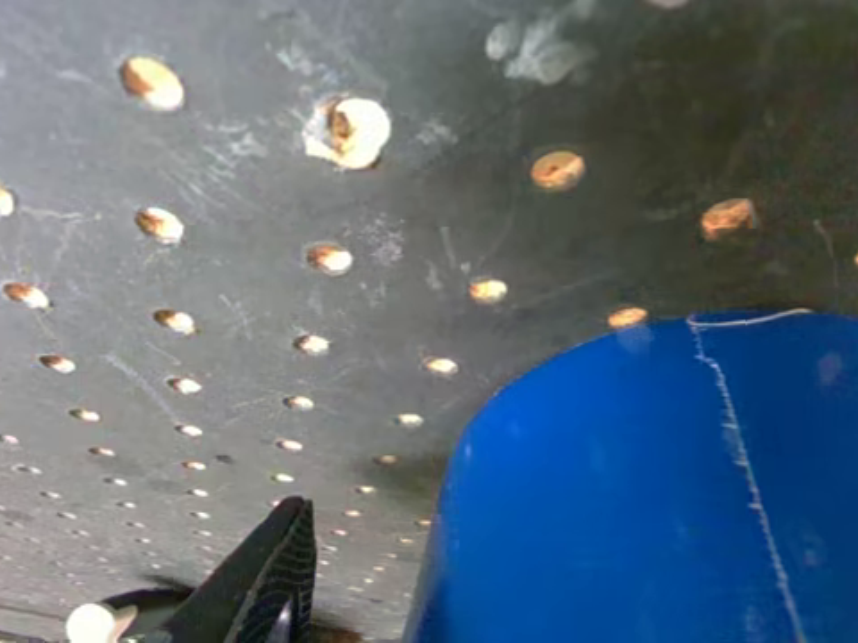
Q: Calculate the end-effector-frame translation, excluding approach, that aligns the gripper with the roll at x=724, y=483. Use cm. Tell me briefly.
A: I'd say 3.3 centimeters right and 3.3 centimeters up.
